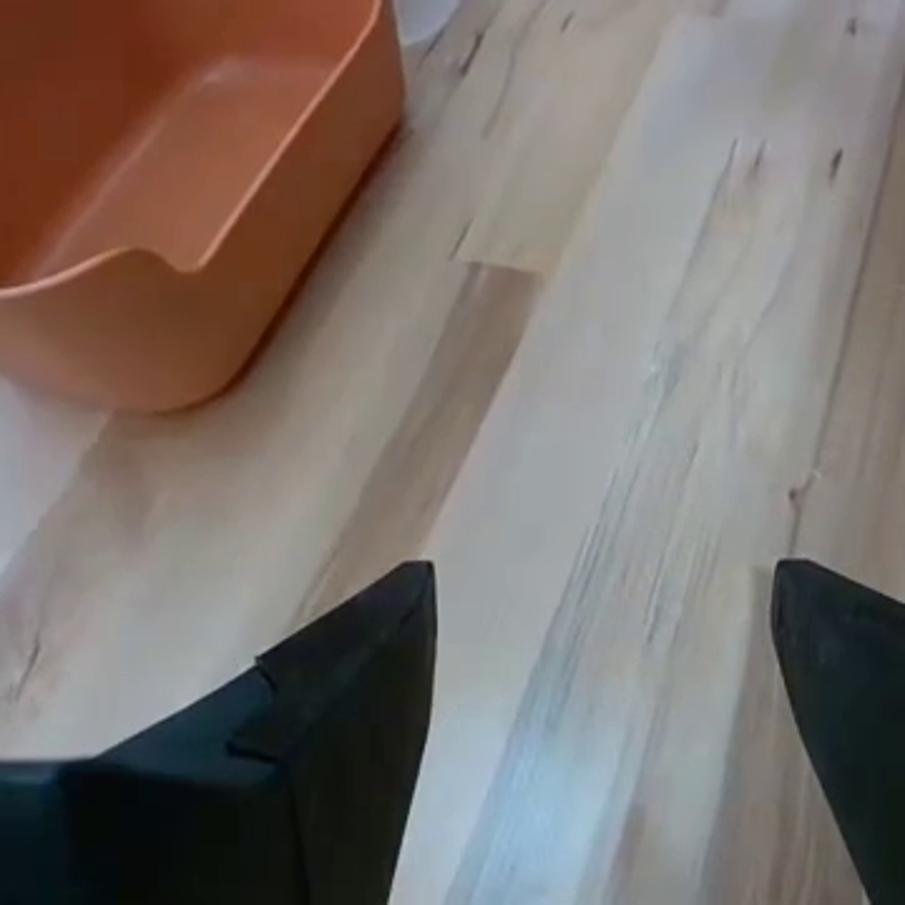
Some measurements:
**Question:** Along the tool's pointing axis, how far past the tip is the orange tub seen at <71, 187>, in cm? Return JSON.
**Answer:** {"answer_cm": 26}

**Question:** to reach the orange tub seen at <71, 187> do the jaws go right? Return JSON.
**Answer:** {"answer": false}

